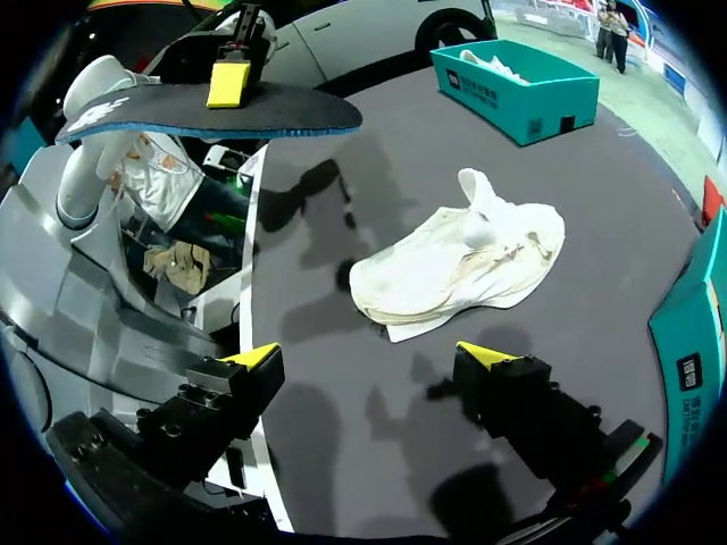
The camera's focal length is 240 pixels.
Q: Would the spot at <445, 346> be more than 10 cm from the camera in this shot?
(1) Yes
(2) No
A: (1) Yes
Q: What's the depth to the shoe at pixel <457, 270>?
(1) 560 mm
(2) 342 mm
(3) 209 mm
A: (3) 209 mm
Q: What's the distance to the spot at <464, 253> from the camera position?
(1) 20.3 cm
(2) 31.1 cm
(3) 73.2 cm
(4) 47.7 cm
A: (1) 20.3 cm
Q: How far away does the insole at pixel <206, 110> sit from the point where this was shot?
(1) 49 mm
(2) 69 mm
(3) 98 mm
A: (3) 98 mm
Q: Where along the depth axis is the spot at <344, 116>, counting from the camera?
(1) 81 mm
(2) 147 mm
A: (2) 147 mm
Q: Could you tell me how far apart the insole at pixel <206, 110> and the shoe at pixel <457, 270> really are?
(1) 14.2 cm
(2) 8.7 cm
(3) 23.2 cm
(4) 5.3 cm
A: (3) 23.2 cm
